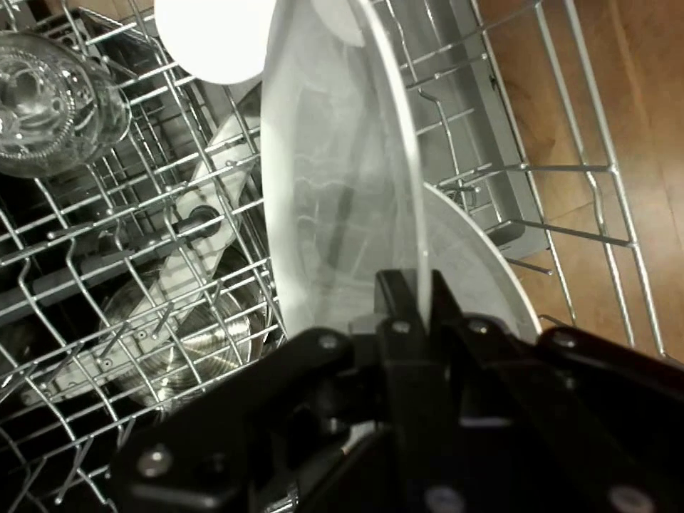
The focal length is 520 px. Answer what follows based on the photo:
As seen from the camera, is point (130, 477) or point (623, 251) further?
point (623, 251)

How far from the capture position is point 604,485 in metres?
0.073

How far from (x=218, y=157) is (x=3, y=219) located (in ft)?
0.595

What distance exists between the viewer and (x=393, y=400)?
0.308ft

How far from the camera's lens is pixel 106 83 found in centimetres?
34.0

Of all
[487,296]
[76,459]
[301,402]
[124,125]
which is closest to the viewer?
[301,402]

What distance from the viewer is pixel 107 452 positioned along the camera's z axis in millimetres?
464

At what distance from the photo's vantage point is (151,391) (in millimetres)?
457

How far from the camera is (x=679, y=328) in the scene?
48.05 inches

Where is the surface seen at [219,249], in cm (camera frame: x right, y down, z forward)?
(-11.2, -0.6, 47.1)

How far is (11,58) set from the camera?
0.849 feet

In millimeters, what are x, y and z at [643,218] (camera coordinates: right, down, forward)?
(648, -82, 1159)

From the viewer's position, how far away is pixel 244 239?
470 mm

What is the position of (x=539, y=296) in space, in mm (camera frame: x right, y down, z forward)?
(422, 87, 1144)

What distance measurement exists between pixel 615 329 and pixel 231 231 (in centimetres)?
103.8

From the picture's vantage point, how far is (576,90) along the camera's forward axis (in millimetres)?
1084

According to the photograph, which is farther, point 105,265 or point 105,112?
point 105,265

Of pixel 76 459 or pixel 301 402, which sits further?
pixel 76 459

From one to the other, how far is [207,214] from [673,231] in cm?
111.3

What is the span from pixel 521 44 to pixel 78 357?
0.975 metres

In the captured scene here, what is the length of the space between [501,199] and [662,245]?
54.1 centimetres

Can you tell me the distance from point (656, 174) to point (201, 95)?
1.055 metres

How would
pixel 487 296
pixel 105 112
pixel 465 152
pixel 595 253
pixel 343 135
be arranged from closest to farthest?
pixel 343 135, pixel 105 112, pixel 487 296, pixel 465 152, pixel 595 253
